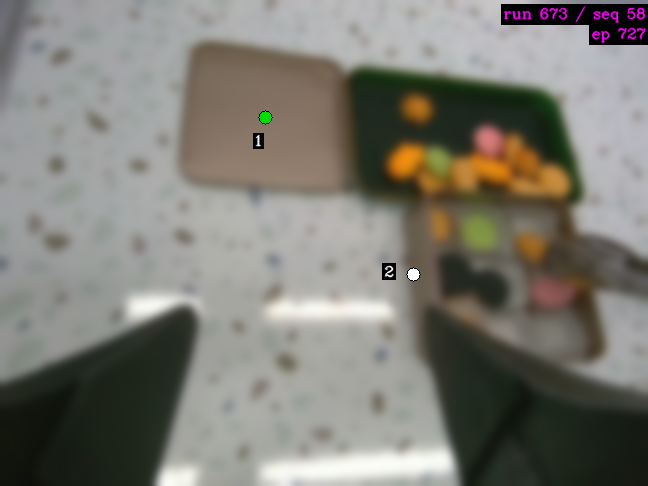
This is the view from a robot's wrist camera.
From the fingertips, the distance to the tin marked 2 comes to 0.295 m.
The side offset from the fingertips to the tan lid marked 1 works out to 0.065 m left.
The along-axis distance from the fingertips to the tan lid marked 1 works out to 0.340 m.
